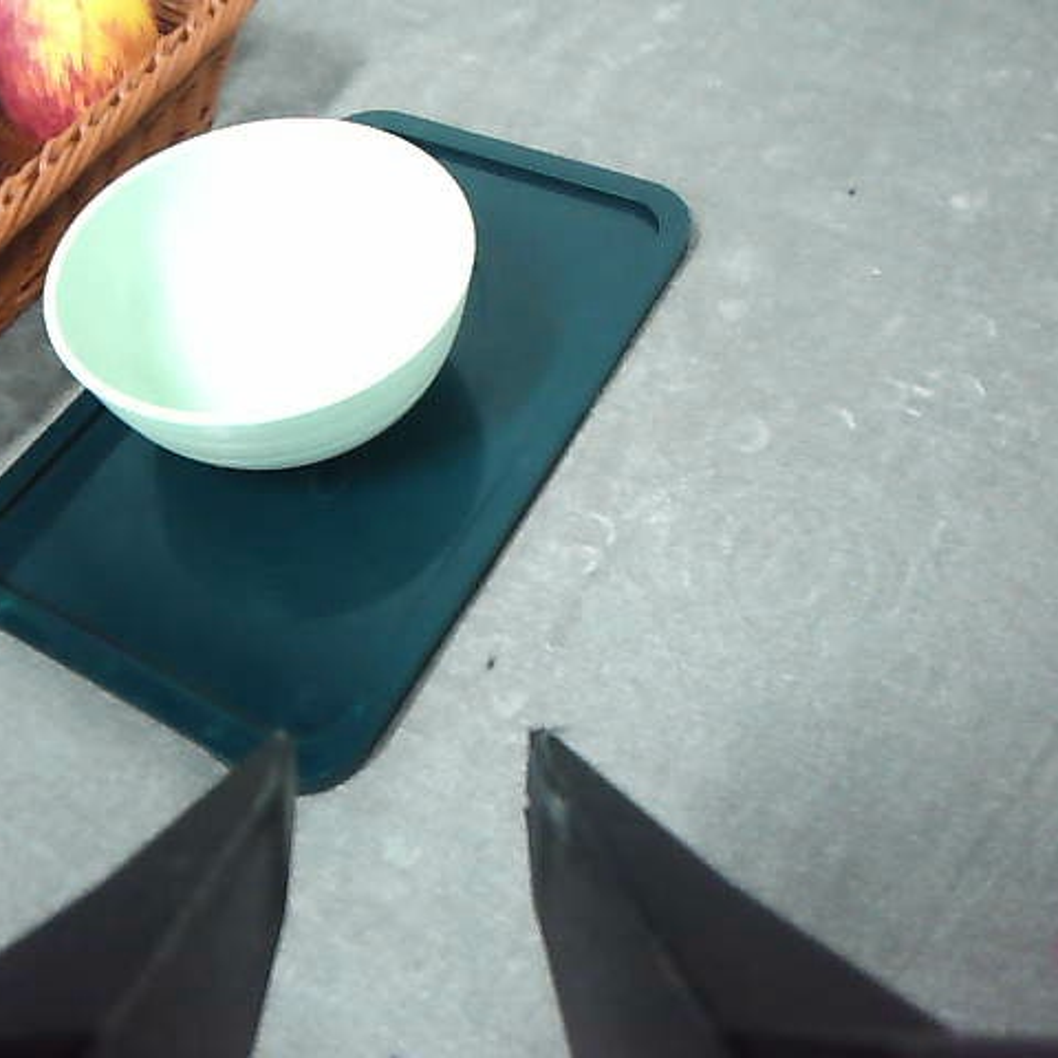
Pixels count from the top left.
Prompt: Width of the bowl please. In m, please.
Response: 0.130 metres, roughly.

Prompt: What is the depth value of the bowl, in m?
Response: It's about 0.361 metres away.

